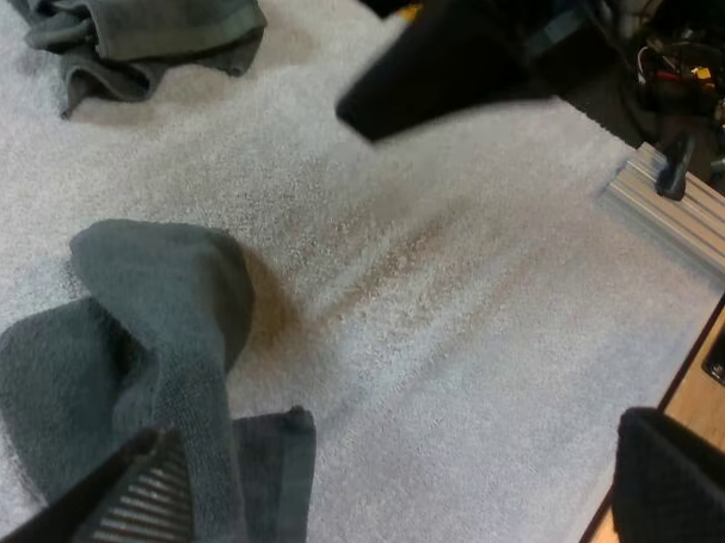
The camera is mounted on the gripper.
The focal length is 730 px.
Query: Is it more than 100 cm from the camera to pixel <613, 310>?
Result: no
Query: Pixel <307, 536> is less than 20 cm from camera, true?
Result: no
Query: From where this photo was taken, how far away is pixel <131, 48> in cm? Just the number.
Result: 49.9
